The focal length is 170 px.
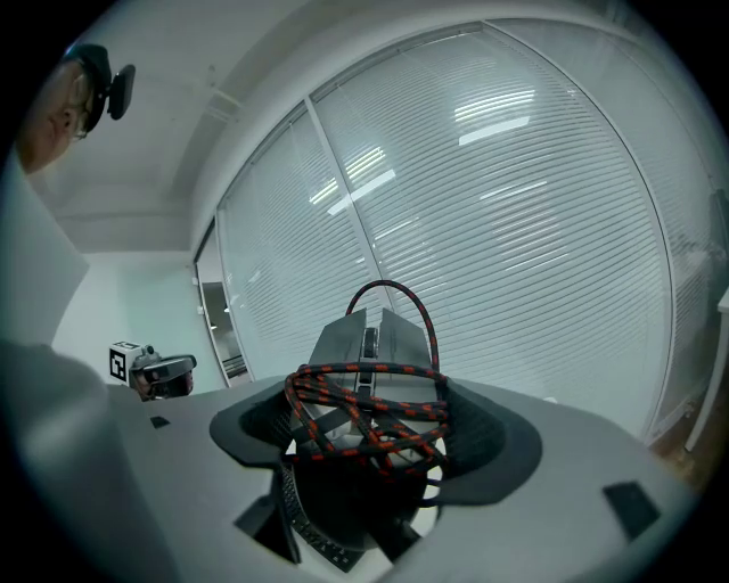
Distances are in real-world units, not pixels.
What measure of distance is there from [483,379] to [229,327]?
18.139 ft

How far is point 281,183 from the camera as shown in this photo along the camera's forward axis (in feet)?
2.492

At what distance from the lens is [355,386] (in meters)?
0.085

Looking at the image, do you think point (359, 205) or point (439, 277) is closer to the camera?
point (439, 277)

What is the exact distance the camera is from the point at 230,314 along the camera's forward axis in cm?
105.3

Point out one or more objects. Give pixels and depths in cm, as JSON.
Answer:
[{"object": "grey mouse", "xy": [371, 339], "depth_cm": 10.7}]

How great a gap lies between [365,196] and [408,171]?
0.559 ft

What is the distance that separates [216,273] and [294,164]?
2075mm

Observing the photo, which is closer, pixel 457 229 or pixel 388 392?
pixel 388 392

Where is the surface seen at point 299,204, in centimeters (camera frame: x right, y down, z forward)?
(-30.4, -39.1, 71.2)

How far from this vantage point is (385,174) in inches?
20.63

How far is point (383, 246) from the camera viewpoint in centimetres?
55.0

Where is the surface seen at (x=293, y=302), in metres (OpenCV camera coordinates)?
(-0.335, 0.059, 0.763)

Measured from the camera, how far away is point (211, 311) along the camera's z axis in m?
3.656

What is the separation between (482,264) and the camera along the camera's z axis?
1.399ft

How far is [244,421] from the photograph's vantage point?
0.164ft

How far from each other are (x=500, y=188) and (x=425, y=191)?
22.7cm

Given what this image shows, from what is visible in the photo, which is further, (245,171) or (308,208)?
(245,171)
